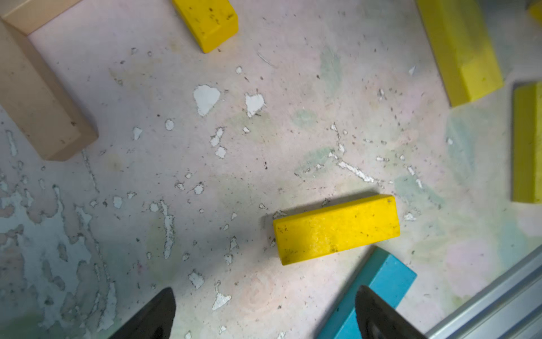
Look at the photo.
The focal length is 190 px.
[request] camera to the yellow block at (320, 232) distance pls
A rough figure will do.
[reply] approx. 133 millimetres
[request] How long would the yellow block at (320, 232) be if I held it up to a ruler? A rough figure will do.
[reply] approx. 90 millimetres
